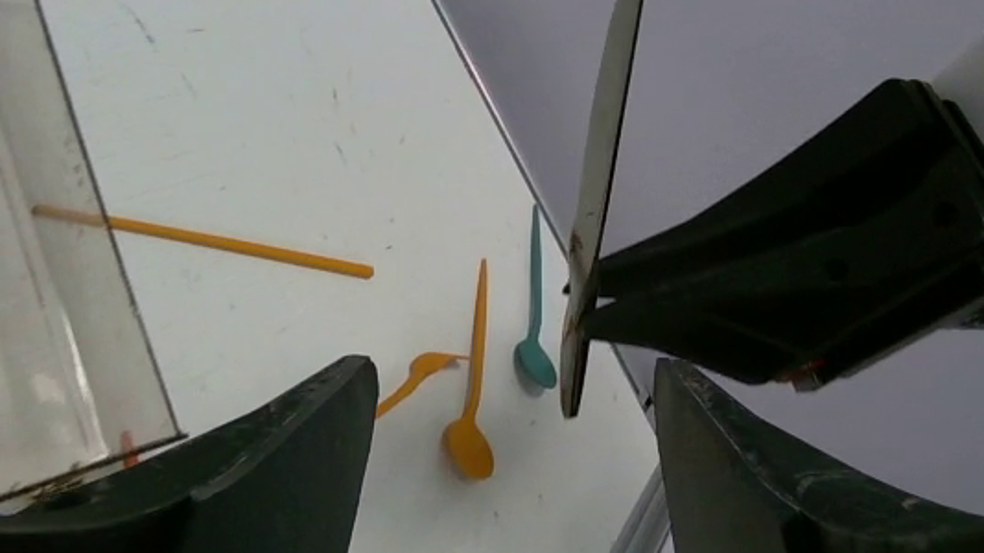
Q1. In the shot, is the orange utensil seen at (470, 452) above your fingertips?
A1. no

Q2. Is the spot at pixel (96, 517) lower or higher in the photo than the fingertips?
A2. lower

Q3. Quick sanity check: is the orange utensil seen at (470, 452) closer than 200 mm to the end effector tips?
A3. no

